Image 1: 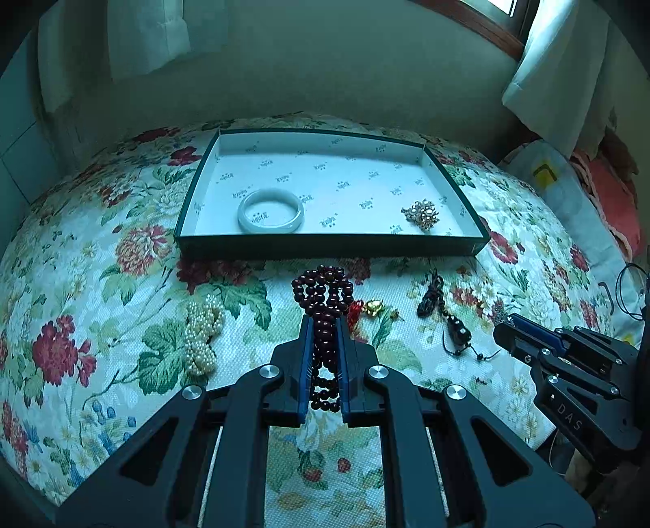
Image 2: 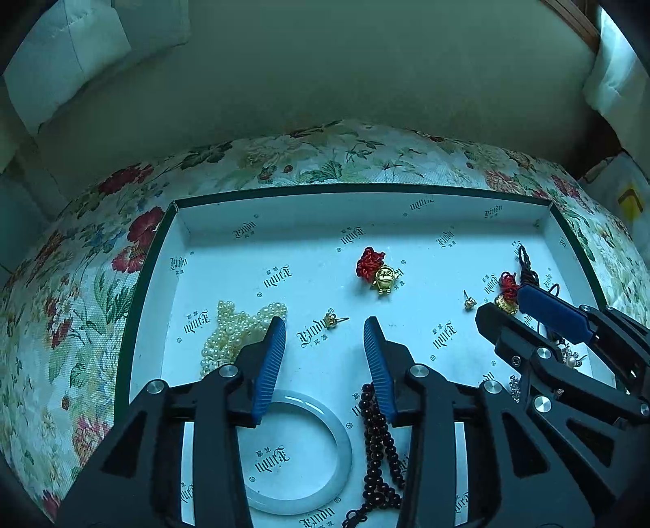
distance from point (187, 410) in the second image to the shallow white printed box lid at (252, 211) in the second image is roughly 12.9 cm
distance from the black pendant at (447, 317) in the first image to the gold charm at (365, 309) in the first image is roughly 8.4 cm
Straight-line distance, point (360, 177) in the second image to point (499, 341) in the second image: 17.7 cm.
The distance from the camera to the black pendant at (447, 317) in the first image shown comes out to 21.5 cm.
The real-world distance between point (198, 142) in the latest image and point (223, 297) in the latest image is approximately 28.3 cm.
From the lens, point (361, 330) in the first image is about 19.7 cm away.
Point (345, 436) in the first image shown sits 14.5 cm from the camera.
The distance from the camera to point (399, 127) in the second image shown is 29.8 cm.
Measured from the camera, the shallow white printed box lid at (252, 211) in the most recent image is 16.1 cm away.
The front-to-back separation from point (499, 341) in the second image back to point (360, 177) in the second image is 12.9 cm.
